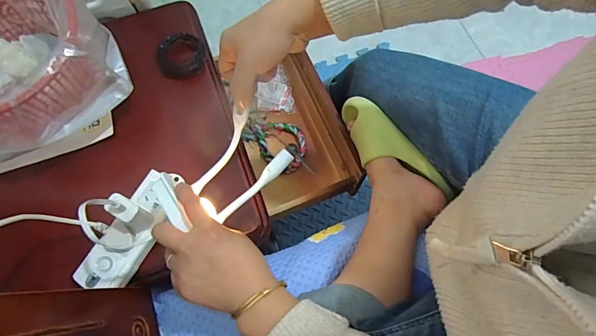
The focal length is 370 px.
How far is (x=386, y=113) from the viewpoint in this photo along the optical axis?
0.597 meters

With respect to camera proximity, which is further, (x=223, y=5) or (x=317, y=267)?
(x=223, y=5)

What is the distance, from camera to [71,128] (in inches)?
20.07

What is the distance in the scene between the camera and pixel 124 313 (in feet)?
1.450

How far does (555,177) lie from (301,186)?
51.7 cm

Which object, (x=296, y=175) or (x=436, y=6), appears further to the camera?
(x=296, y=175)

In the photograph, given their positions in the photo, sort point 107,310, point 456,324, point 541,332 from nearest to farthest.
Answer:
point 541,332
point 456,324
point 107,310

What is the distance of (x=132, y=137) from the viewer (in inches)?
22.86

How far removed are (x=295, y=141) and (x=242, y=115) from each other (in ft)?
1.206

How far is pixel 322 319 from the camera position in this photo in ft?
1.069

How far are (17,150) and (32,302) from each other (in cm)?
24.1

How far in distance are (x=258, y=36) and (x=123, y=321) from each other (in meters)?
0.362

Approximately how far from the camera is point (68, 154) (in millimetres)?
561

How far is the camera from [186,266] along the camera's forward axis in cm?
34.0

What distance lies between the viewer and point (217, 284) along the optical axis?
336mm

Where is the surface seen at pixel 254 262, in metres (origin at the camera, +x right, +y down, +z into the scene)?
(-0.041, 0.090, 0.352)

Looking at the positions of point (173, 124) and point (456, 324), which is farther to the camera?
point (173, 124)

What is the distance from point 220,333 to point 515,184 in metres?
0.371

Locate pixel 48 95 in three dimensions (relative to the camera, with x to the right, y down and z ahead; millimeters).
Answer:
(-315, -91, 464)

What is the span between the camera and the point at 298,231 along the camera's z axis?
968 mm

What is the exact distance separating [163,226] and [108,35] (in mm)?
363

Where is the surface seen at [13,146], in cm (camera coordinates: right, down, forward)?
(-36.6, -2.8, 47.2)

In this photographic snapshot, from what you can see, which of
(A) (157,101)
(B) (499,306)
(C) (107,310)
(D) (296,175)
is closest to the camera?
(B) (499,306)
